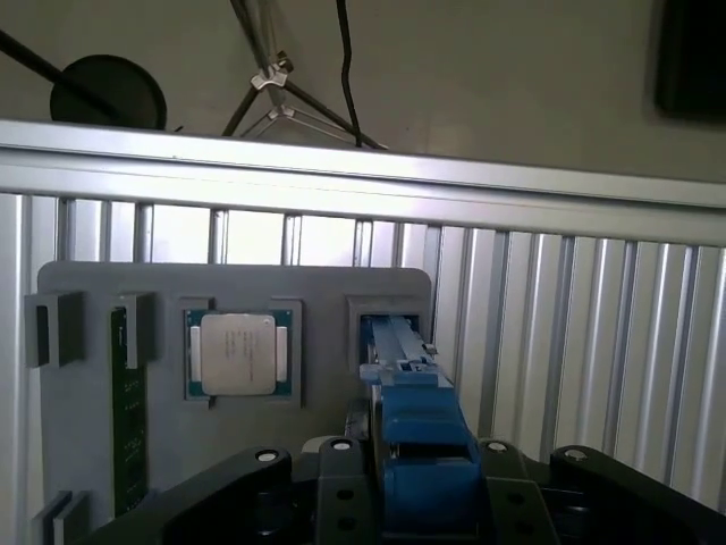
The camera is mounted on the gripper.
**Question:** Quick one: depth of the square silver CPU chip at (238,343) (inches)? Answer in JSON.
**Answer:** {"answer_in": 8.6}

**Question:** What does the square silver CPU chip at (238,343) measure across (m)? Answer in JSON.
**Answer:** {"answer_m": 0.037}

